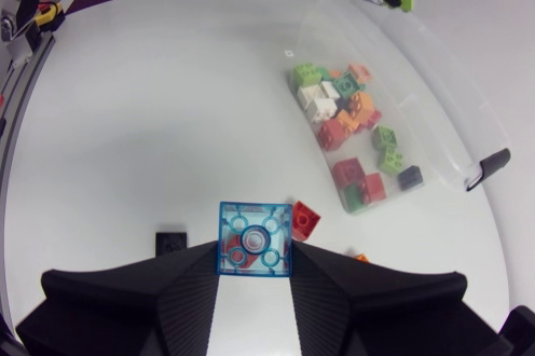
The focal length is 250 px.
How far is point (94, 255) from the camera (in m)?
0.221
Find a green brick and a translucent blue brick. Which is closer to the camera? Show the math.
Green brick: at (391, 156), depth ≈ 19.1 cm
Translucent blue brick: at (254, 247), depth ≈ 9.5 cm
Comparison: 9.5 < 19.1
Closer to the camera: translucent blue brick
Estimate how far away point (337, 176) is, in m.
0.297
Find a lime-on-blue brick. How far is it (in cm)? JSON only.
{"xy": [306, 77], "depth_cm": 30.5}
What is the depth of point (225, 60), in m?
0.372
